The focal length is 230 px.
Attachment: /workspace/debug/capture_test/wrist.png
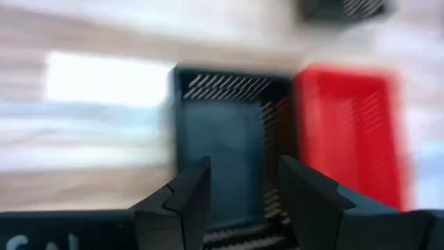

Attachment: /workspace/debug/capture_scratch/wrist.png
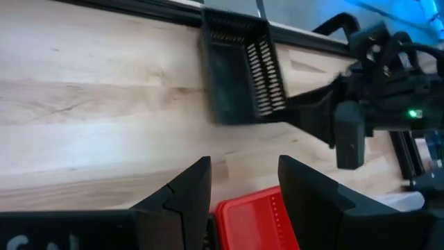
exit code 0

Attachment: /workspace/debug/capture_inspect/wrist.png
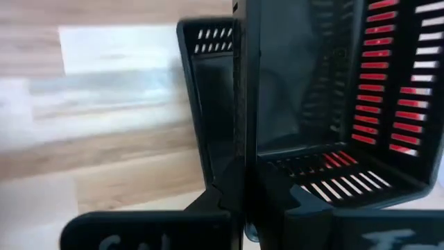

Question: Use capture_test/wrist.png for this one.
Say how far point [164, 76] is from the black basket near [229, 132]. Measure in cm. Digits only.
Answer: 8.8

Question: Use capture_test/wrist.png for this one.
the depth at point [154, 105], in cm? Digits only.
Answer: 22.3

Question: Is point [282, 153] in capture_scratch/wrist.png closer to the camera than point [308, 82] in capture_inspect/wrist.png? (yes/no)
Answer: No

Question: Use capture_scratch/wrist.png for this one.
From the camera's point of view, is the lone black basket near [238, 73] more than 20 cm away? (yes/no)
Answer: Yes

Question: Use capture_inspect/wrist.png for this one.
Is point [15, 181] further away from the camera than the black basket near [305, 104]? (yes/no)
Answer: Yes

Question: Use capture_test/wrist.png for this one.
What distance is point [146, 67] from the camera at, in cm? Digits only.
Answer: 22.4

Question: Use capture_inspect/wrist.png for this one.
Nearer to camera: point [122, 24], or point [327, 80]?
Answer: point [327, 80]

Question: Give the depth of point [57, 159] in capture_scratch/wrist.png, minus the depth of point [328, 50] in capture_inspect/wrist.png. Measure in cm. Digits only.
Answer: 6.7

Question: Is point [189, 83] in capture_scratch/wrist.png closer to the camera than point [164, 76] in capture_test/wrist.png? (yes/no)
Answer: No

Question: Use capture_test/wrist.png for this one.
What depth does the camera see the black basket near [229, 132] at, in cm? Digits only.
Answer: 23.9

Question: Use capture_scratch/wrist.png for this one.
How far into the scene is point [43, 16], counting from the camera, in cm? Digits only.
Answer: 23.7

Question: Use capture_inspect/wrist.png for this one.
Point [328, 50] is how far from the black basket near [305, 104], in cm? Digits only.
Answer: 3.8

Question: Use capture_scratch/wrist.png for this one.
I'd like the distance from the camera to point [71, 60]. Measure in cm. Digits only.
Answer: 24.0

